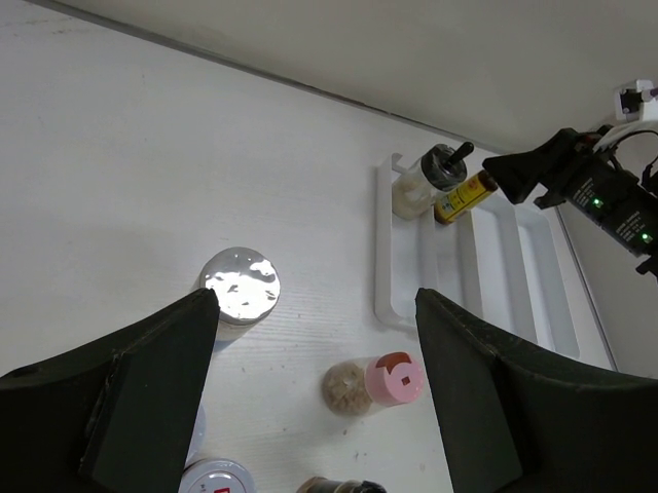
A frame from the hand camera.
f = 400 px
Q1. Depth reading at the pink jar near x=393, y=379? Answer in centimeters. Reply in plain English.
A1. 36 cm.

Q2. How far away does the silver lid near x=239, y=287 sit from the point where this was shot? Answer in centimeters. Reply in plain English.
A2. Its depth is about 29 cm.

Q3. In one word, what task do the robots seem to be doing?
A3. Organizing

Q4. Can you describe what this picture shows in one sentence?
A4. A gripper's dark fingers frame a white surface with several jars on it, while another robot arm reaches toward a yellow-labelled container in a divided white tray.

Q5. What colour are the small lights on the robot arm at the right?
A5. Green

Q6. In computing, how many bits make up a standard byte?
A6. Eight bits

